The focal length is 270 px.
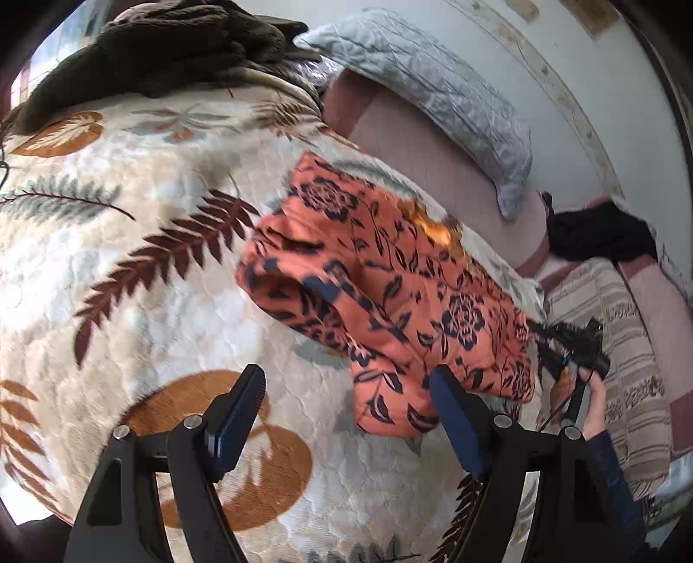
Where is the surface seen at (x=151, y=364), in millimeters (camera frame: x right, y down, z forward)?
(-125, 43, 134)

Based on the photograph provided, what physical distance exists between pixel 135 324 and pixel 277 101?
0.45 metres

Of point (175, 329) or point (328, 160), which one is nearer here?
point (175, 329)

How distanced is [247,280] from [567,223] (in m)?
0.93

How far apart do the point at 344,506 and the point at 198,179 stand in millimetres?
307

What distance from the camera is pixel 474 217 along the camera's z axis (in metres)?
0.60

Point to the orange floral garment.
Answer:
[390, 294]

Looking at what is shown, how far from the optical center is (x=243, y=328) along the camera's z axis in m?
0.19

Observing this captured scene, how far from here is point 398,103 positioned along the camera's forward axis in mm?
442

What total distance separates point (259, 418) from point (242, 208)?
194 mm

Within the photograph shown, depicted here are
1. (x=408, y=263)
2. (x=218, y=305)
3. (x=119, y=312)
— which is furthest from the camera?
(x=408, y=263)

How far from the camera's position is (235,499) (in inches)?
4.71

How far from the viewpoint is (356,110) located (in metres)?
0.47

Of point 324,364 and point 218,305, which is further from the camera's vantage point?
point 324,364

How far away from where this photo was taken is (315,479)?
154 mm

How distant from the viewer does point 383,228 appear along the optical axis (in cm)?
32.0

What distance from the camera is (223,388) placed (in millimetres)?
154

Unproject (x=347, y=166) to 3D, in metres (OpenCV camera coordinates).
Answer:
(0.003, -0.219, 0.403)
